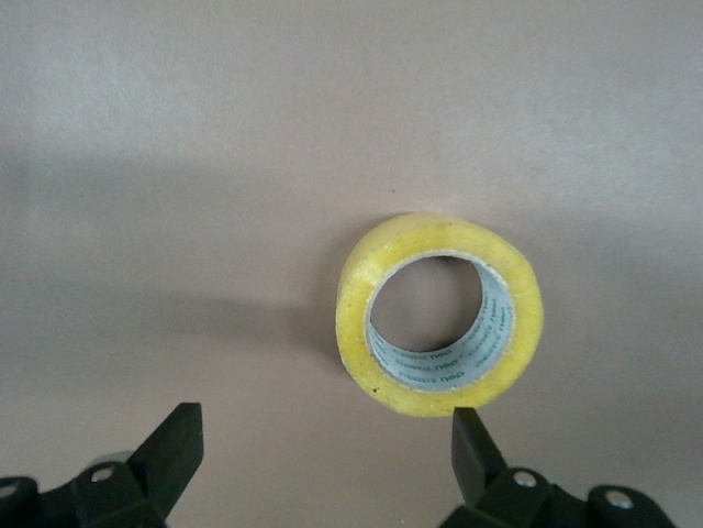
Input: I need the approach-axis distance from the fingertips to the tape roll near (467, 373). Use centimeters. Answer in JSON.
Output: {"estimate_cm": 7.3}
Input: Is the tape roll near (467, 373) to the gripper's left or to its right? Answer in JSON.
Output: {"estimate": "right"}
